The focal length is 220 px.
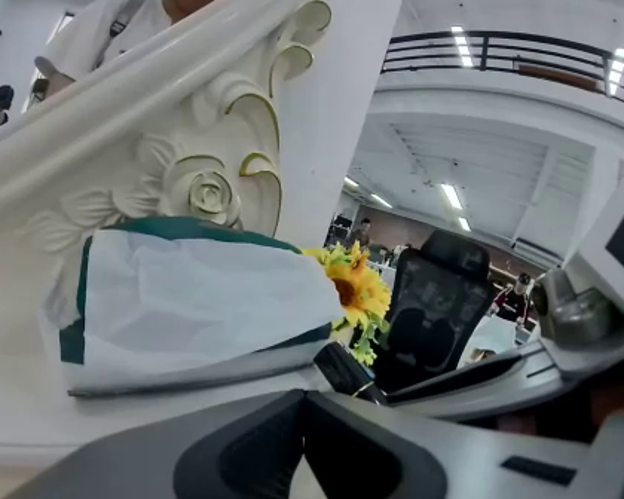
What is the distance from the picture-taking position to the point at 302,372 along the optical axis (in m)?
0.15

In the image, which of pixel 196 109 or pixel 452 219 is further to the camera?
pixel 452 219

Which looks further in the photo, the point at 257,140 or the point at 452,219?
the point at 452,219

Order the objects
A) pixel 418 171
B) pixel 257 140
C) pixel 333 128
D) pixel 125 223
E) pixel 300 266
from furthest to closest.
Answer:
pixel 418 171, pixel 333 128, pixel 257 140, pixel 300 266, pixel 125 223

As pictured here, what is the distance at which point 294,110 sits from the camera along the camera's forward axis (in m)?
0.24

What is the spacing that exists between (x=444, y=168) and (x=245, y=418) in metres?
4.18

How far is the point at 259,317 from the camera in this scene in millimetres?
116

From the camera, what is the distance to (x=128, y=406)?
2.81 inches

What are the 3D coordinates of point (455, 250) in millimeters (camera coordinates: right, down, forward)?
(707, -13, 1019)

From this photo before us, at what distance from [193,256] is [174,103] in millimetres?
112

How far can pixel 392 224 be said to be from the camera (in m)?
4.99

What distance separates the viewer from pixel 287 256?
0.16 metres

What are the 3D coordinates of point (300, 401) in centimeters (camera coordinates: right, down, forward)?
(-0.5, 7.0, 8.8)

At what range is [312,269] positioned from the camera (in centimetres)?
16.8

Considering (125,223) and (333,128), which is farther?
(333,128)

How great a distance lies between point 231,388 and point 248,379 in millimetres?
12

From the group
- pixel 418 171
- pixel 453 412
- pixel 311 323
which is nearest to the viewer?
pixel 453 412

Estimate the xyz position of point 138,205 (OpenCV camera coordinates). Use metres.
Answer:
(-0.126, -0.036, 0.140)

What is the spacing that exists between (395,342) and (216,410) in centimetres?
115.4

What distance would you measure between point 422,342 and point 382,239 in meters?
4.25

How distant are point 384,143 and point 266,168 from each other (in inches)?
140.65

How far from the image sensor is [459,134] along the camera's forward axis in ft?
7.40

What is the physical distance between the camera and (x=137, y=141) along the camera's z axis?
12.7 centimetres
